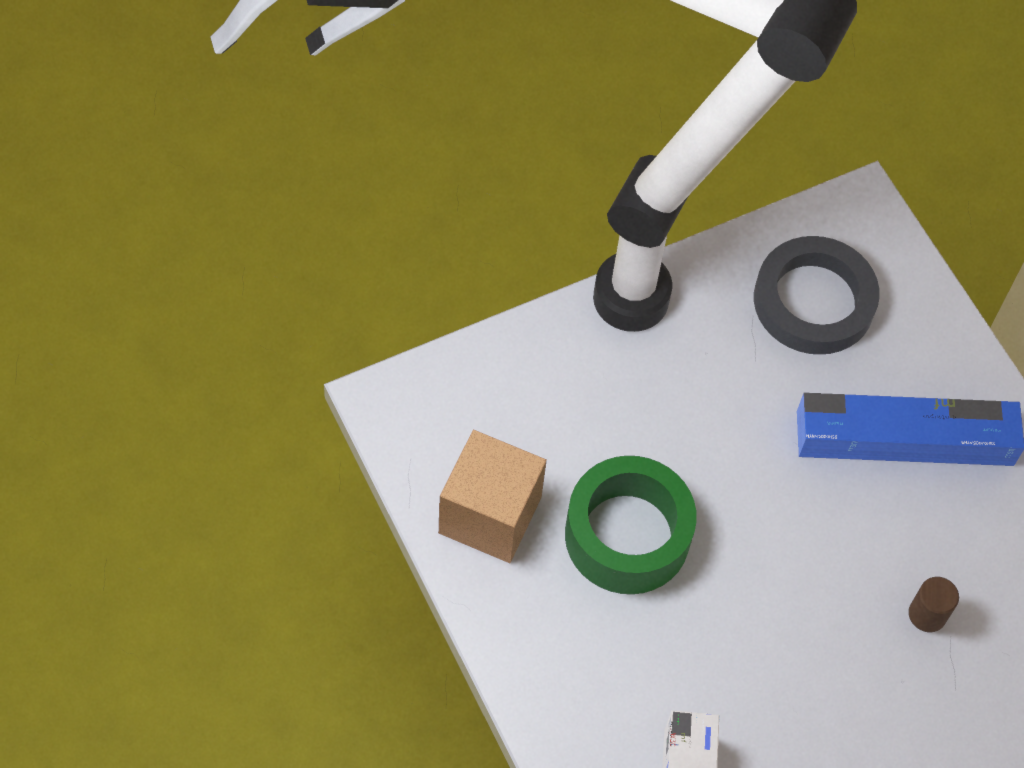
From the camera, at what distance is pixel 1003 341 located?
255.6cm

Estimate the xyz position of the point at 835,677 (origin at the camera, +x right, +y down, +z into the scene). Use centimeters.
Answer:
(27.2, 24.7, 174.0)

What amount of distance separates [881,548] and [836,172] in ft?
4.270

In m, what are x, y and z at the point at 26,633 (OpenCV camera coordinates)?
(-0.617, 0.317, 2.625)

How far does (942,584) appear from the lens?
5.687ft

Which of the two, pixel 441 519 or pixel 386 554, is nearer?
pixel 441 519

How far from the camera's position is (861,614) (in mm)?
1767

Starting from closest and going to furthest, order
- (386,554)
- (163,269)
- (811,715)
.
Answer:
(811,715)
(386,554)
(163,269)

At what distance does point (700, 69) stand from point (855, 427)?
1.373 m

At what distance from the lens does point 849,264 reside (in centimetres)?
190.2

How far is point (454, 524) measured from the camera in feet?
5.749

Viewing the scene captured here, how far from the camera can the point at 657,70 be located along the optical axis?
10.101 ft

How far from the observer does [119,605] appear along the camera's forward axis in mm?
2648

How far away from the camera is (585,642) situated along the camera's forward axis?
174.4 centimetres

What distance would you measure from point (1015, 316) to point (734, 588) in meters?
0.881

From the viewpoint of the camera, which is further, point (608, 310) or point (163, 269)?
point (163, 269)

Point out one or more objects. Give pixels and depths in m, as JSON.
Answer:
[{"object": "cylinder", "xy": [933, 604], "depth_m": 1.725}]

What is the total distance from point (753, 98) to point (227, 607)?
4.393 feet
